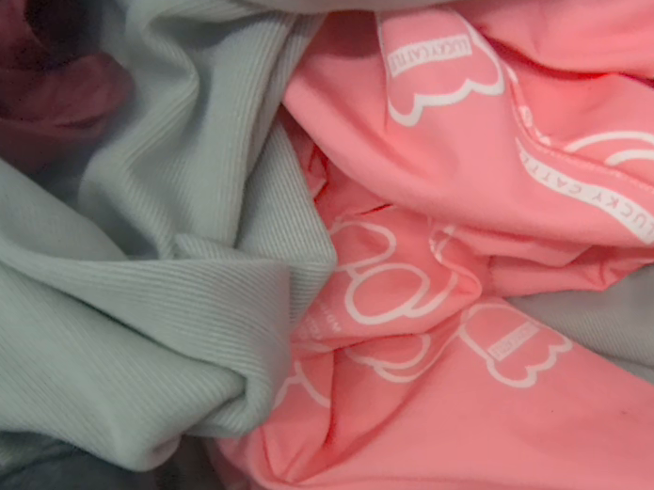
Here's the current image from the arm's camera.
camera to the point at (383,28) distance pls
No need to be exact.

15 centimetres

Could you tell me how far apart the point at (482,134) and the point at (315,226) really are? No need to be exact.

4 centimetres

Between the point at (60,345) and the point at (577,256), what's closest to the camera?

The point at (60,345)

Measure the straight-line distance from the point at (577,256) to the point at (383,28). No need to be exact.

7 centimetres

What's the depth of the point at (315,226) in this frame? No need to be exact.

16 centimetres

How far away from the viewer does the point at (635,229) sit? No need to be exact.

14 centimetres

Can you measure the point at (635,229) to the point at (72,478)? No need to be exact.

12 centimetres

